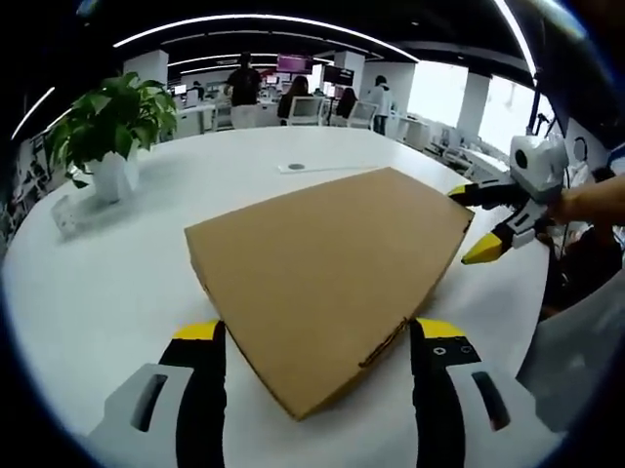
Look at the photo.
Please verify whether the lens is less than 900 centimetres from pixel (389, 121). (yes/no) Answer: yes
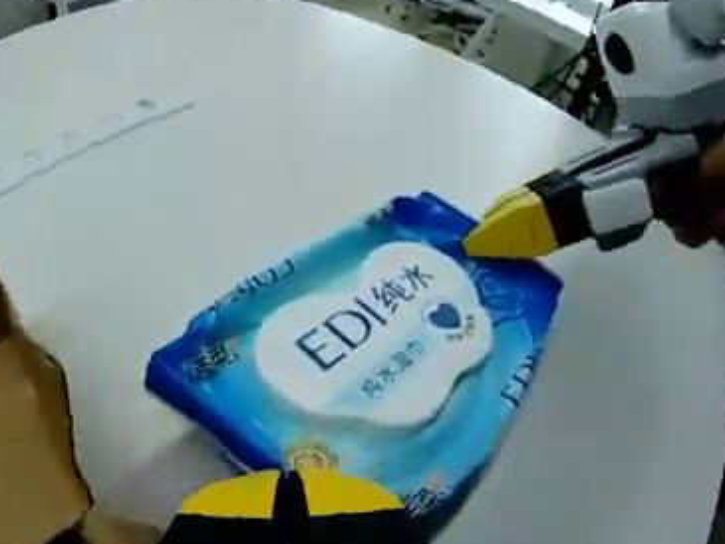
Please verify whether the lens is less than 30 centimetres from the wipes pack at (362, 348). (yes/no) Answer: yes
